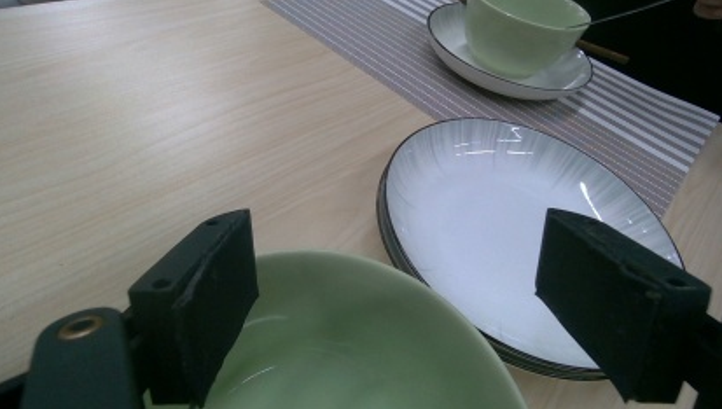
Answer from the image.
Measured from the camera, the white plate near (504, 214) is 25.5 centimeters away.
The distance separating the spot at (100, 124) and the white plate near (504, 214) is roughly 28.7 centimeters.
The estimated distance from the spot at (579, 173) to the spot at (193, 179) is 26.8 centimeters.
As far as I can tell, the spot at (485, 350) is 11.7 centimeters from the camera.
